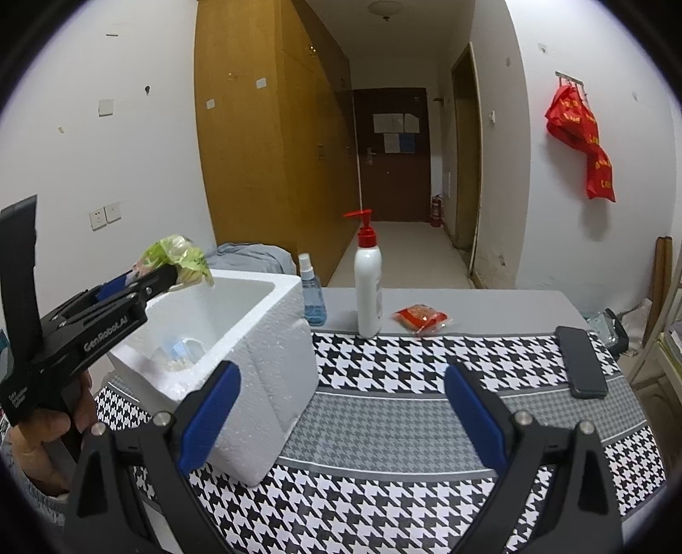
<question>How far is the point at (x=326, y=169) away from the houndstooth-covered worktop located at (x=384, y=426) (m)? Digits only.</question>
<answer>2.14</answer>
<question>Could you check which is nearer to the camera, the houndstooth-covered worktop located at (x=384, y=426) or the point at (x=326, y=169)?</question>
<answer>houndstooth-covered worktop located at (x=384, y=426)</answer>
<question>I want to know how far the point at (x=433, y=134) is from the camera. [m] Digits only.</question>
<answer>3.05</answer>
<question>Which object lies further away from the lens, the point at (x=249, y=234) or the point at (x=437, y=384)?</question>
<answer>point at (x=249, y=234)</answer>
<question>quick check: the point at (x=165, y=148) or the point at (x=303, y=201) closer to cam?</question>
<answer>point at (x=165, y=148)</answer>
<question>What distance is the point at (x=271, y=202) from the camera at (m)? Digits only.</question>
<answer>1.41</answer>
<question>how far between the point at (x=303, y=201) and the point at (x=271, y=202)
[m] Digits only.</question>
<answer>0.26</answer>
